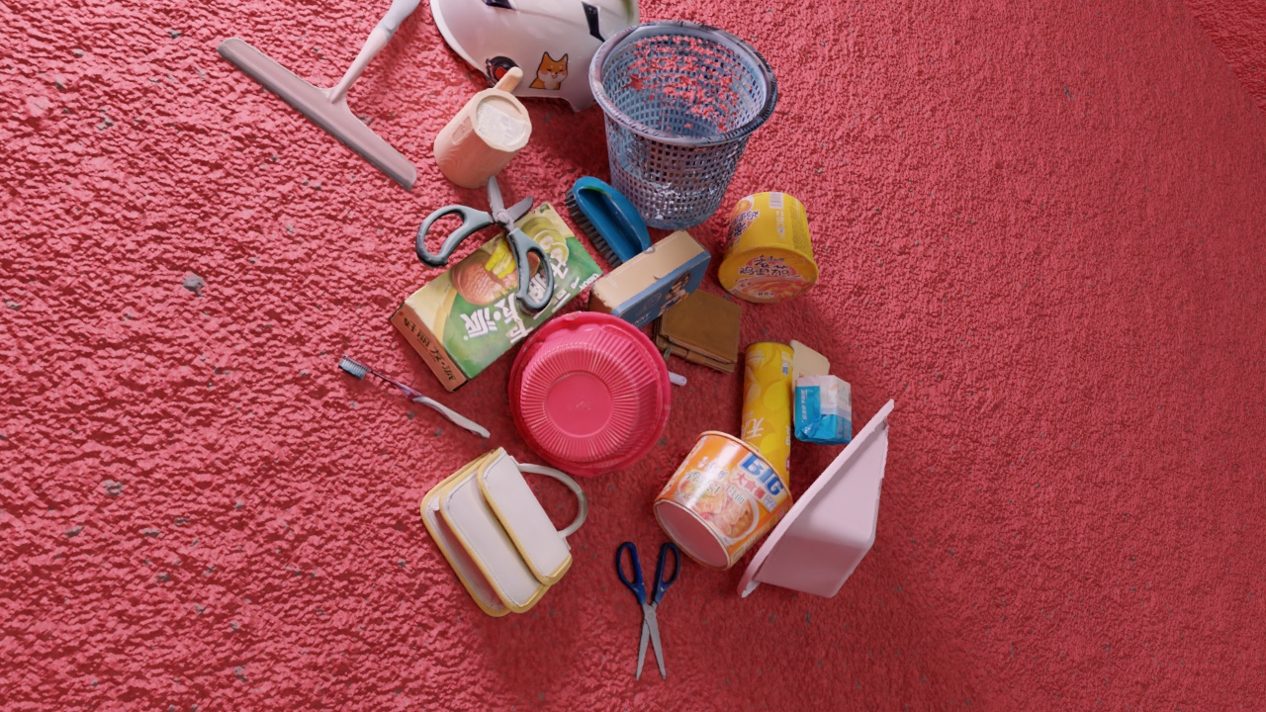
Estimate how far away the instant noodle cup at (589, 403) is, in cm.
102.3
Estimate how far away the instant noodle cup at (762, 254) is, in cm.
128.4
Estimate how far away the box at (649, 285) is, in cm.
114.7
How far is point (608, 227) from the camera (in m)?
1.146
